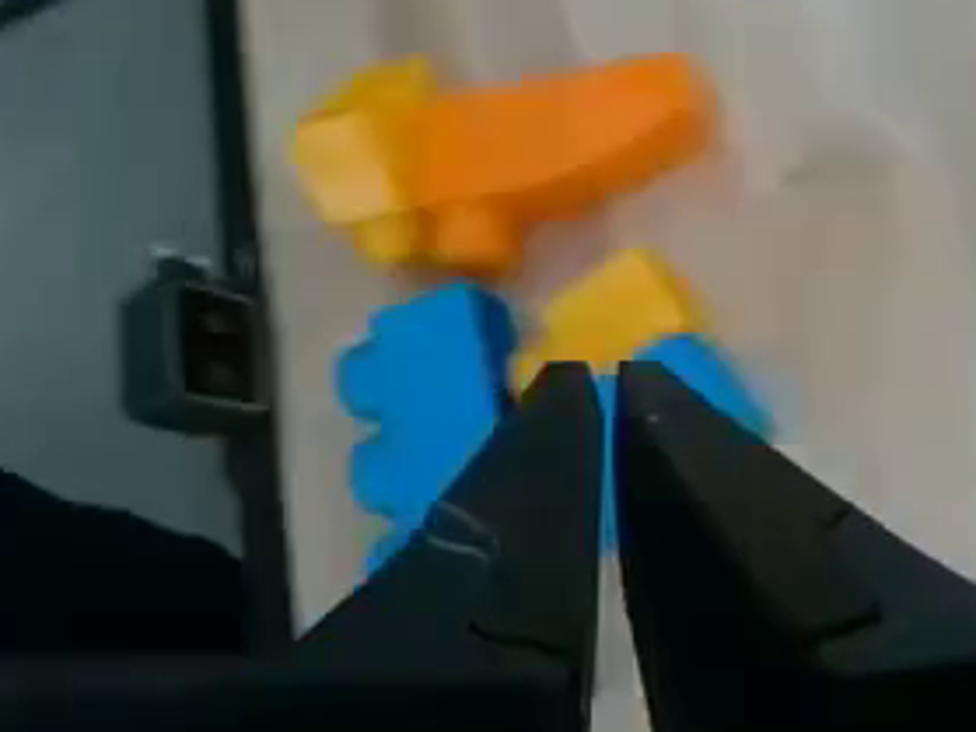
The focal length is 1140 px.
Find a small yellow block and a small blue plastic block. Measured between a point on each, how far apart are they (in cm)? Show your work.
Small yellow block: pixel (627, 306), depth ≈ 33.2 cm
Small blue plastic block: pixel (425, 369), depth ≈ 35.8 cm
Offset in the image plane ≈ 6.5 cm
Depth offset = 35.8 − 33.2 = 2.6 cm
Total distance = √(offset in the image plane² + depth offset²) = √(6.5² + 2.6²) = 7.0 cm
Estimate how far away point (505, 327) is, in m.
0.371
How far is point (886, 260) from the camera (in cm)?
33.2
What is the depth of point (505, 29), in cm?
41.9
